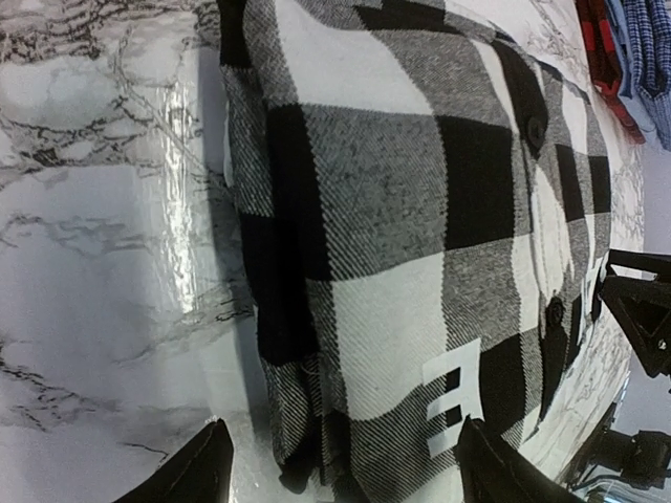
the light blue cloth at x=627, y=94 lateral offset from the gripper axis - 28.6 cm to the right
forward reach from the fingertips to the light blue cloth at x=627, y=94 - 23.4 cm
wrist-cam vertical offset from the gripper's centerline to the light blue cloth at x=627, y=94 - 13.3 cm up
